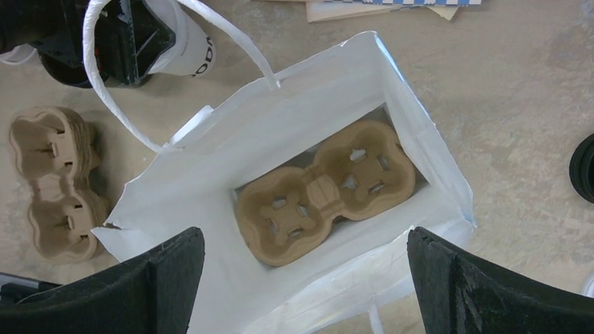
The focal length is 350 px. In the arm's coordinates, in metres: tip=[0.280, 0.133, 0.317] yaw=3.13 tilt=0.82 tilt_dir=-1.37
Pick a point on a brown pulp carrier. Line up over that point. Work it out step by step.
Brown pulp carrier: pixel (327, 192)
Going straight down, the gripper lands at: (360, 186)
Error right in the picture ≈ -0.036 m
Error up in the picture ≈ -0.004 m
Picture right, in the arm's axes = (cos(yaw), sin(yaw)) = (cos(3.13), sin(3.13)) = (-1.000, 0.012)
Picture up, in the arm's axes = (-sin(yaw), cos(yaw)) = (-0.012, -1.000)
Move = error right × picture right + error up × picture up = -0.036 × (-1.000, 0.012) + (-0.004) × (-0.012, -1.000) = (0.036, 0.004) m
New position = tip + move = (0.280, 0.133) + (0.036, 0.004) = (0.316, 0.137) m
Distance to move = √(0.036² + 0.004²) = 0.036 m
Lined up before the move (within 0.02 m)? 0.036 ≥ 0.02, so no
